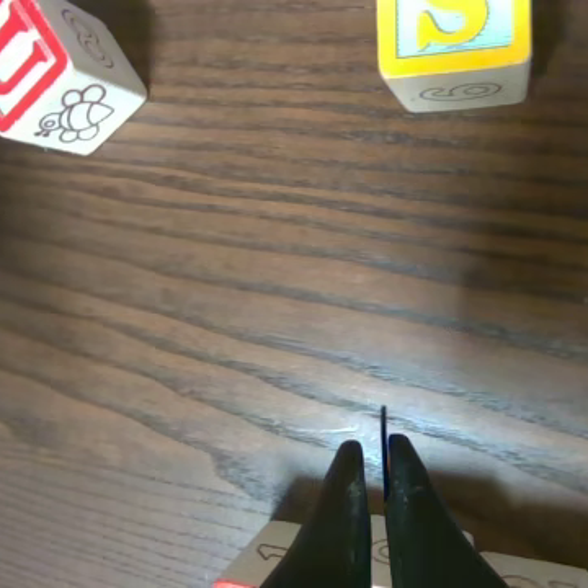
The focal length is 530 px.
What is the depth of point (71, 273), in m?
0.172
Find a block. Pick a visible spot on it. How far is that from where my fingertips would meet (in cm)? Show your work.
Where the fingertips would meet: pixel (357, 486), depth ≈ 9.5 cm
Block: pixel (453, 41), depth ≈ 10.4 cm
Forward = object depth - fingertip depth = 10.4 - 9.5 = 0.9 cm
Right of the fingertips ≈ 1.9 cm
Down from the fingertips ≈ -8.4 cm
Distance = √(forward² + right² + down²) = √(0.9² + 1.9² + (-8.4)²) = 8.7 cm
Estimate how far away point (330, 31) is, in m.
0.142
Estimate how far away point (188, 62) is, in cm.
15.4
